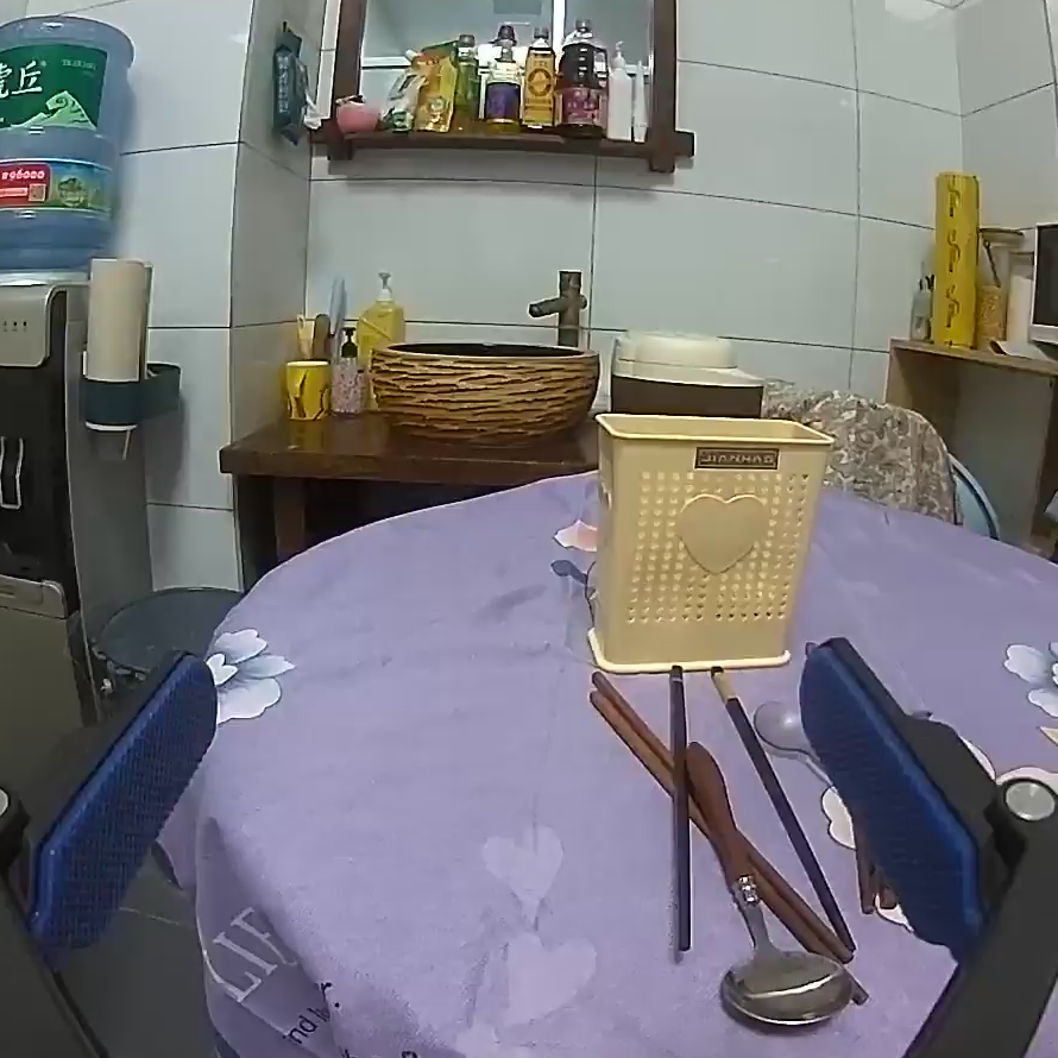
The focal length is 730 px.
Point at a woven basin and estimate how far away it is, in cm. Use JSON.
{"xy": [449, 390], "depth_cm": 108.5}
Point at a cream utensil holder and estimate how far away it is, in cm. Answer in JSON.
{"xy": [707, 508], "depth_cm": 42.3}
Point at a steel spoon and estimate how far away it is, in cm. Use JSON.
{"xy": [780, 986], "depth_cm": 19.0}
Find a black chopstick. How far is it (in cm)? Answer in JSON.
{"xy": [760, 761], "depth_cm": 34.3}
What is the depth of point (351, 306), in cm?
148.5
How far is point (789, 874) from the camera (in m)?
0.26
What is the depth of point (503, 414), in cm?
109.3
